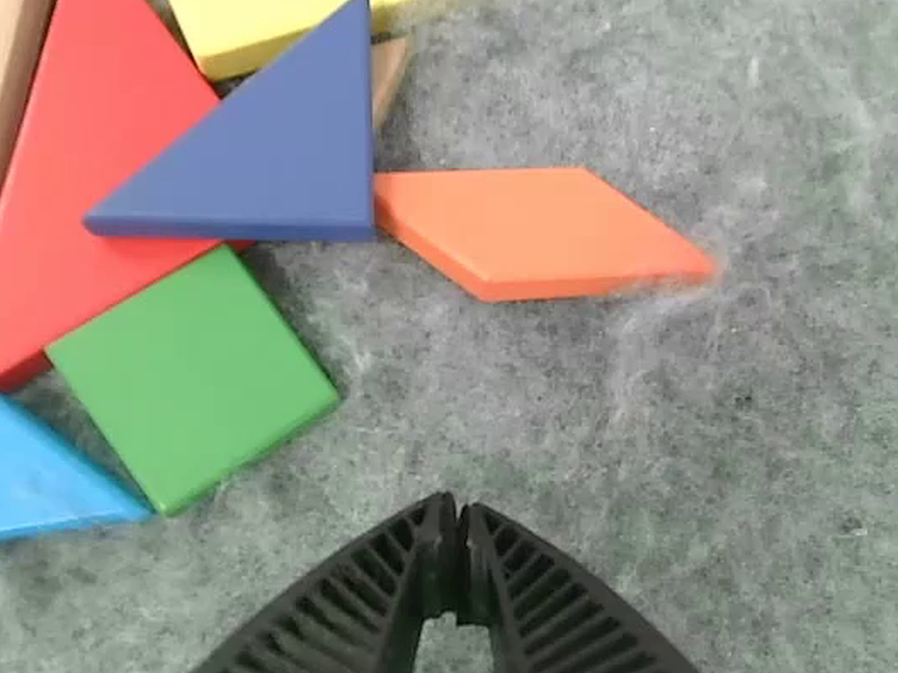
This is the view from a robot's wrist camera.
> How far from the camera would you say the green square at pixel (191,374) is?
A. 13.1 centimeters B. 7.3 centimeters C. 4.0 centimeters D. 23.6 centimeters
A.
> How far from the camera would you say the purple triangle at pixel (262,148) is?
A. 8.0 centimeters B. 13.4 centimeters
B.
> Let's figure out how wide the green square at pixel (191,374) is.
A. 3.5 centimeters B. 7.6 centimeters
A.
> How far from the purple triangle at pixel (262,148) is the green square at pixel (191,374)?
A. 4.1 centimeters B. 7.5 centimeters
A.
